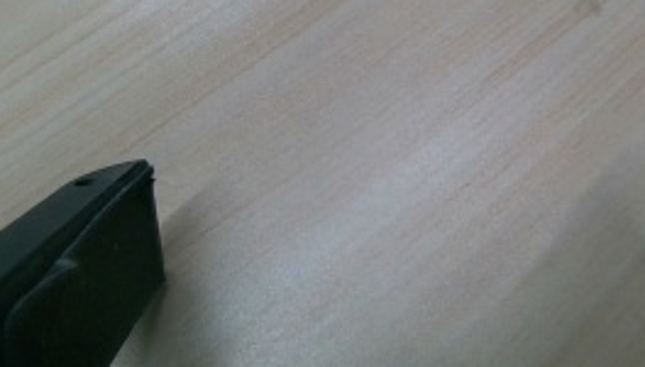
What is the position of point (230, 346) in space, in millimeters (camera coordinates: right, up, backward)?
(-16, -28, -97)

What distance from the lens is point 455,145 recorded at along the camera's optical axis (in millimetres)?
108

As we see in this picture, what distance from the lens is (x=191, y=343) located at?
9.7 centimetres

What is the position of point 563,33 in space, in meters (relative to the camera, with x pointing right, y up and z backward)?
(0.056, 0.035, -0.117)

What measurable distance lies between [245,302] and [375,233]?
0.088ft

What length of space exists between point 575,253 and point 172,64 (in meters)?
0.093

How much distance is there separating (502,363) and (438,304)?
0.57 inches

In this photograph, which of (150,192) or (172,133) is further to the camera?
(172,133)

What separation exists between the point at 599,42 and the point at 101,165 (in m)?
0.112

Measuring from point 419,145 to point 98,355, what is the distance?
68 millimetres

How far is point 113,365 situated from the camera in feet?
0.318

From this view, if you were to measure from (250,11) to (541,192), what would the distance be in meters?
0.077

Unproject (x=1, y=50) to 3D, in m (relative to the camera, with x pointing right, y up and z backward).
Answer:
(-0.073, 0.030, -0.124)

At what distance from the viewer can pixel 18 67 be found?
0.122 meters

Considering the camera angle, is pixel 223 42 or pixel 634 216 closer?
pixel 634 216

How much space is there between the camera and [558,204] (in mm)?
102

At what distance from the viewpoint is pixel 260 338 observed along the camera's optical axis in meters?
0.097

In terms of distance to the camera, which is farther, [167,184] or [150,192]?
[167,184]

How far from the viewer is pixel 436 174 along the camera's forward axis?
0.347 feet

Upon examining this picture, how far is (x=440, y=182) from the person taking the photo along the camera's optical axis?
0.105 metres

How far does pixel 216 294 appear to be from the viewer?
100 millimetres
